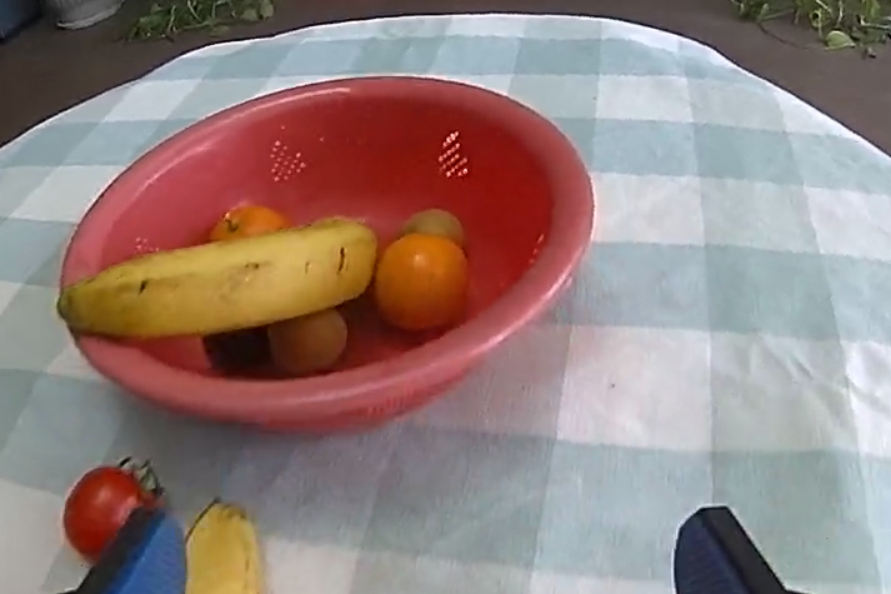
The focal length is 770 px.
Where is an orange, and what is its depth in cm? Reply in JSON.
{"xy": [421, 274], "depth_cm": 27.8}
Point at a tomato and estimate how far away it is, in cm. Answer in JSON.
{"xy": [109, 494], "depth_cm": 22.3}
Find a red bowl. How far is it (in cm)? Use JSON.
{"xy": [373, 149], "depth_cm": 34.5}
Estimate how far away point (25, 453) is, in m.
0.272
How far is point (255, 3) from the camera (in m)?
1.881
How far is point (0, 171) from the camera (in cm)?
44.5
